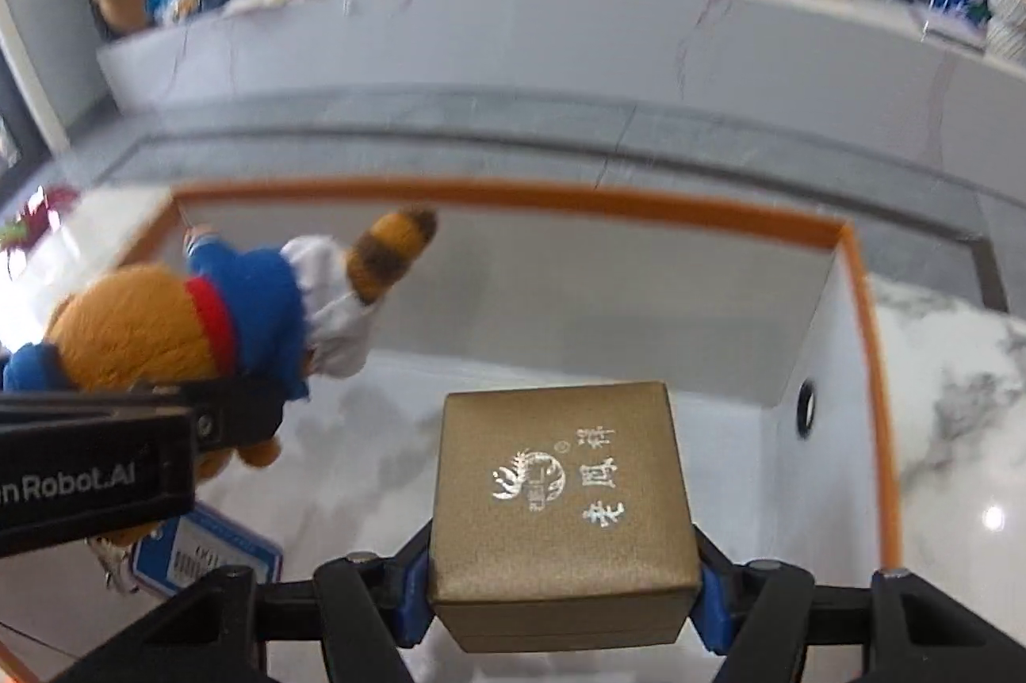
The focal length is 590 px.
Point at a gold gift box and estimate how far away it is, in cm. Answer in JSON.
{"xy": [565, 494], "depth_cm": 11.3}
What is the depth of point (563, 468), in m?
0.12
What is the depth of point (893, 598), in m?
0.08
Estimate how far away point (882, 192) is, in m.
0.95
